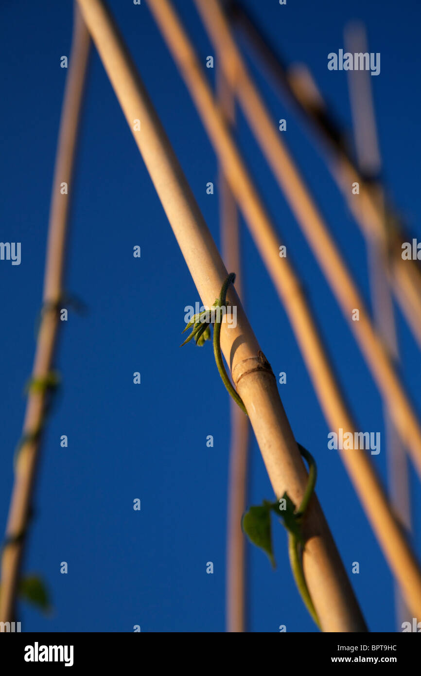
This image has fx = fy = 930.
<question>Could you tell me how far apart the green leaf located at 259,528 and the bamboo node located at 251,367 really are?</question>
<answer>The distance from the green leaf located at 259,528 to the bamboo node located at 251,367 is 66 mm.</answer>
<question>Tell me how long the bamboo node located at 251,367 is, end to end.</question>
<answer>At full length, the bamboo node located at 251,367 measures close to 16 mm.</answer>
